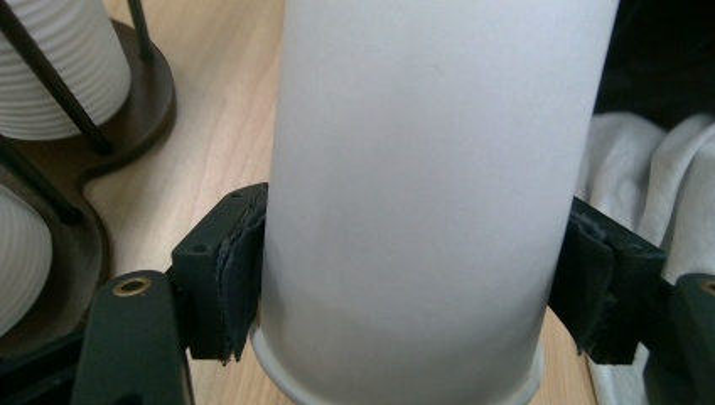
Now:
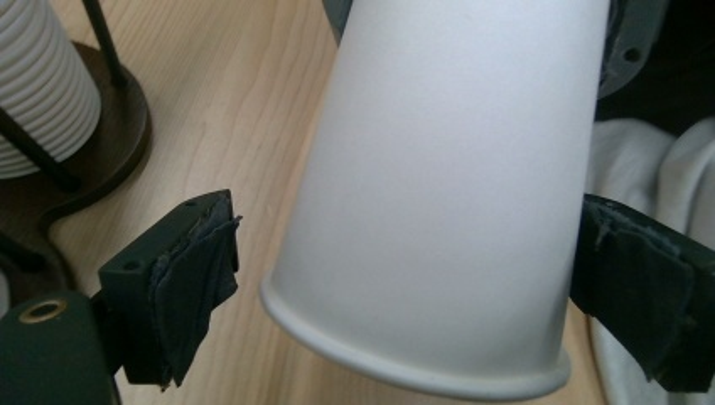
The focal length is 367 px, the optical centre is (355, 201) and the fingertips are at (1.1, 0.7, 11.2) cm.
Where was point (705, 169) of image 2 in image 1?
[693, 159]
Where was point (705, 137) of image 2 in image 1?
[694, 131]
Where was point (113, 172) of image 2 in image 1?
[142, 139]
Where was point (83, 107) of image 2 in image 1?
[117, 76]
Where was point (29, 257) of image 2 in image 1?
[69, 210]
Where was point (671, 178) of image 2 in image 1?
[662, 167]
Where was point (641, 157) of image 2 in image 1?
[634, 149]
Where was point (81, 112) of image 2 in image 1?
[115, 81]
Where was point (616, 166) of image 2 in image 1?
[610, 156]
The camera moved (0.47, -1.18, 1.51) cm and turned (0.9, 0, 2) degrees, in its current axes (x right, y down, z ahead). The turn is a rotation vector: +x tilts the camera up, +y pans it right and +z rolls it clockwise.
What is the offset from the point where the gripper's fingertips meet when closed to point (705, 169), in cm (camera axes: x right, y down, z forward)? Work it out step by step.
In image 1: (693, 159)
Lens distortion: small
With the camera's turn undone = (693, 159) rotated by (-0.9, 0, -2) degrees = (691, 153)
Disparity in y = 153 - 169 = -16 px
Pixels from centre = 153 - 201 = -48 px
Depth = (focal length * move down - pixels from centre * move ahead) / disparity = (367 * (-1.18) - (-48) * 1.51) / (-16) = (-433.06 - (-72.48)) / (-16) = -360.58 / (-16) = 22.5 cm
Right of the camera: about 21.7 cm
Down from the camera: about -2.0 cm
Offset = (right, down, depth) - fingertips = (21.7, -2.0, 22.5) - (1.1, 0.7, 11.2) = (20.6, -2.7, 11.3) cm
Is that point where the fingertips would close? no
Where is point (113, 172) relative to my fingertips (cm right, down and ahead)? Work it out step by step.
In image 1: (142, 139)
Lens distortion: small
With the camera's turn undone = (142, 139) rotated by (-0.9, 0, -2) degrees = (141, 152)
Disparity in x = 141 - 113 = 28 px
Pixels from centre = 141 - 355 = -214 px
Depth = (focal length * move right - pixels from centre * move ahead) / disparity = (367 * 0.47 - (-214) * 1.51) / 28 = (172.49 - (-323.14)) / 28 = 495.63 / 28 = 17.7 cm
Right of the camera = (x - centre x) * depth / focal length = (113 - 355) * 17.7 / 367 = -11.7 cm
Down from the camera = (y - centre y) * depth / focal length = (172 - 201) * 17.7 / 367 = -1.4 cm
Offset = (right, down, depth) - fingertips = (-11.7, -1.4, 17.7) - (1.1, 0.7, 11.2) = (-12.8, -2.1, 6.5) cm
Is that point where the fingertips would close? no
